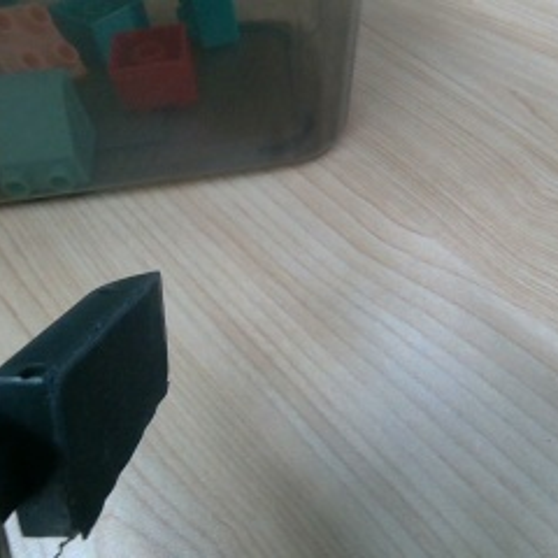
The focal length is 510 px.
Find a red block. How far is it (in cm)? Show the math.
Pixel: (152, 63)
Edge pixels: (110, 74), (191, 64)
Size in pixels = sqrt((191 - 110)^2 + (74 - 64)^2) = 82 px
Real size: about 2.5 cm
Depth = focal length * real size / size in pixels = 510 * 2.5 / 82 = 15.5 cm
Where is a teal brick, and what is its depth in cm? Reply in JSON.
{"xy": [87, 33], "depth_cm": 14.4}
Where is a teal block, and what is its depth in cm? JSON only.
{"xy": [36, 133], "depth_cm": 16.8}
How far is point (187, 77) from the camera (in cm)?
16.0
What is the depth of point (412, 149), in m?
0.207
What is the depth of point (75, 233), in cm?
18.5
